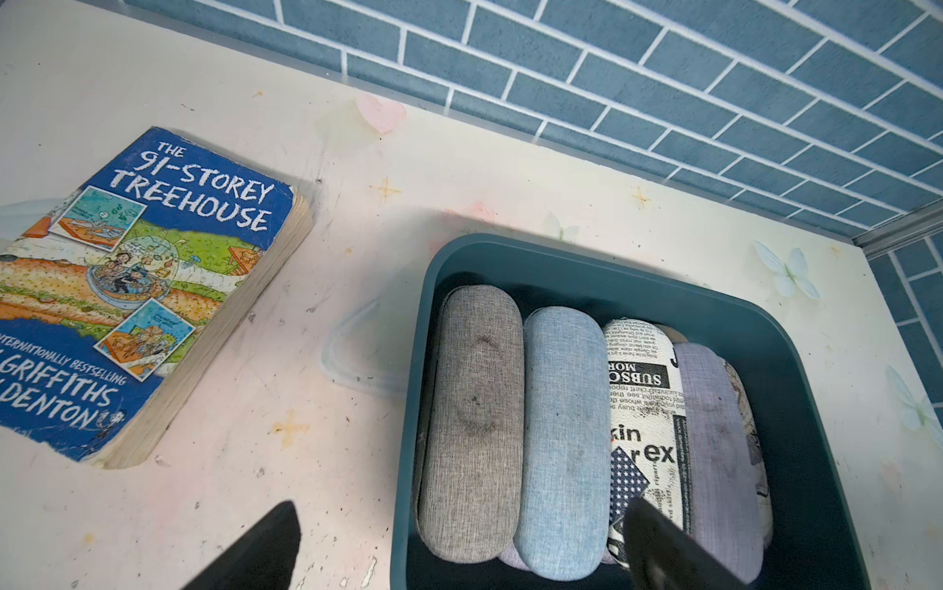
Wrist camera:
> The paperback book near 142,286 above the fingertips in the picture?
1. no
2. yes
2
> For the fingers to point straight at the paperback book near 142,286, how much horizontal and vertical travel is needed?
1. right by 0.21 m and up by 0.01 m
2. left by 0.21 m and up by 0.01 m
2
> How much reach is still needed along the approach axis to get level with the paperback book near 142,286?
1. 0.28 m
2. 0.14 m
2
